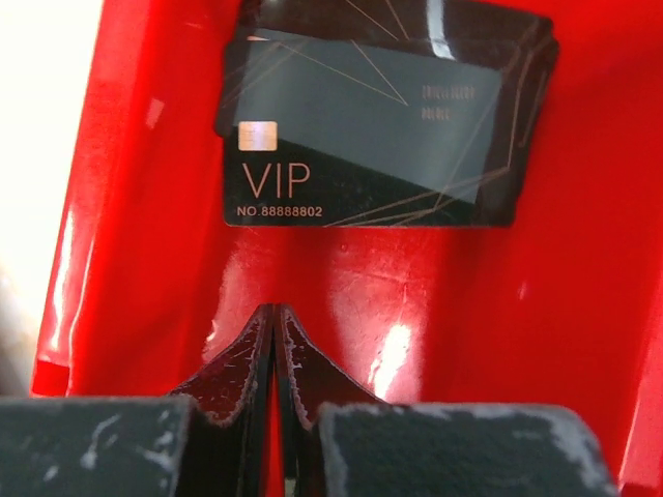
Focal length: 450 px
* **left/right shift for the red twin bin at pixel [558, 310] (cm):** 8.2 to the right
